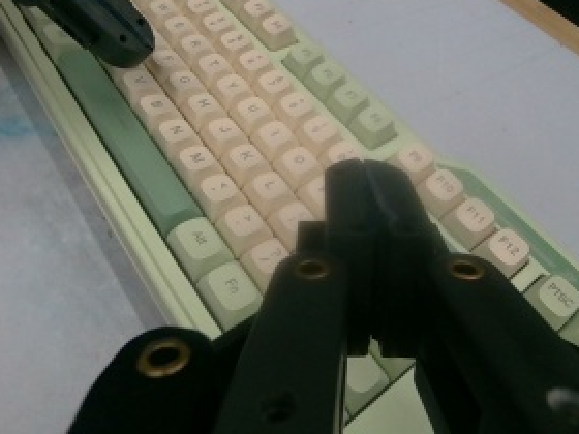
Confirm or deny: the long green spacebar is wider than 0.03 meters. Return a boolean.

false

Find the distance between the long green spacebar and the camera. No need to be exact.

0.18 meters

